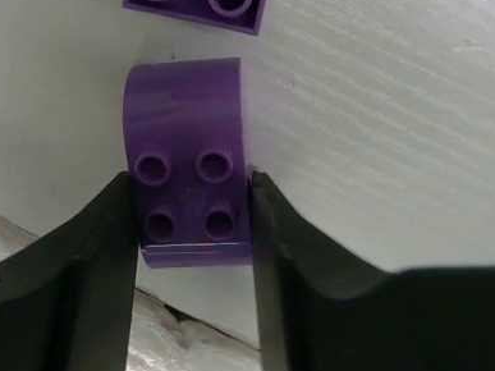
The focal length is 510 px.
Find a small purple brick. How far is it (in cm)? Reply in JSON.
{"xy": [182, 106], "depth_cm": 12.7}
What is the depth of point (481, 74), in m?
0.138
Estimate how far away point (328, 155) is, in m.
0.148
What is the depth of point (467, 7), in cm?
13.3
